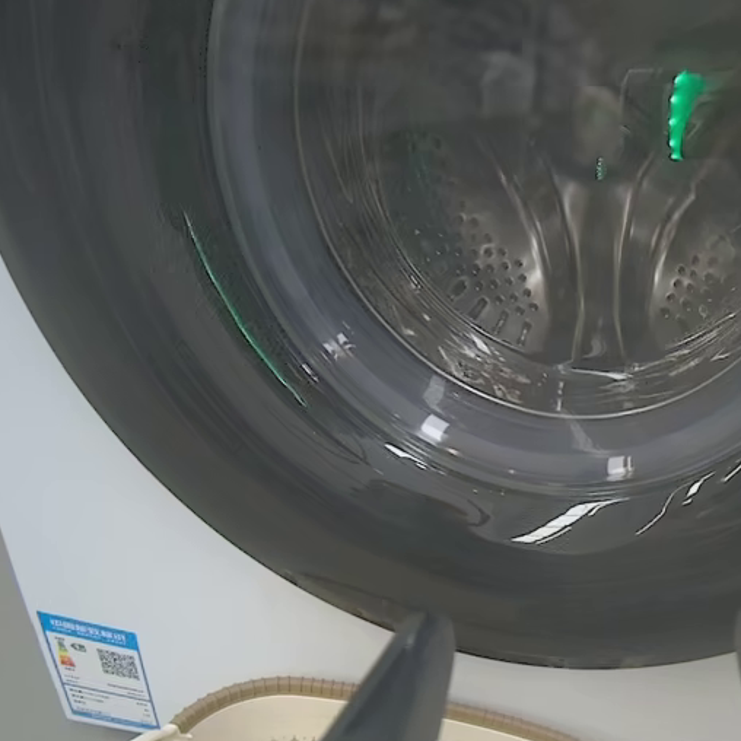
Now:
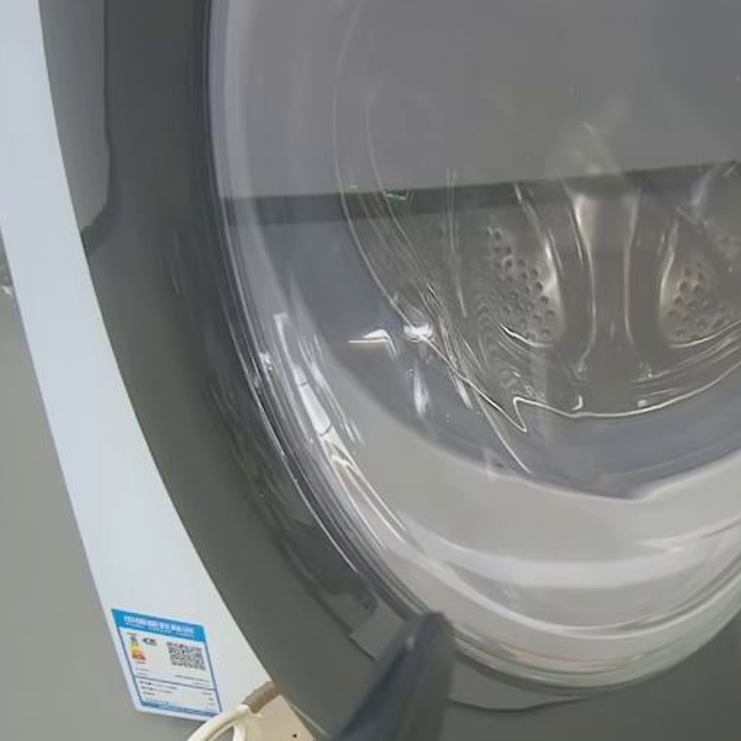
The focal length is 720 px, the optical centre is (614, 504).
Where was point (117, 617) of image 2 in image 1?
[43, 620]
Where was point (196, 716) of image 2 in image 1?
[130, 728]
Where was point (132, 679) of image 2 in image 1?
[60, 685]
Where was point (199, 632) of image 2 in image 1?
[130, 639]
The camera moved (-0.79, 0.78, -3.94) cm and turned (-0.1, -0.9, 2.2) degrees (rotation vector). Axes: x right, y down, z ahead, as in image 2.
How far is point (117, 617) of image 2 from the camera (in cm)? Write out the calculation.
Same point in image 1: (43, 620)
Lens distortion: too large to triangulate
Depth ~ 49.9 cm
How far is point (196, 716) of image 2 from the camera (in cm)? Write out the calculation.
Same point in image 1: (130, 728)
Lens distortion: too large to triangulate
Depth ~ 55.7 cm
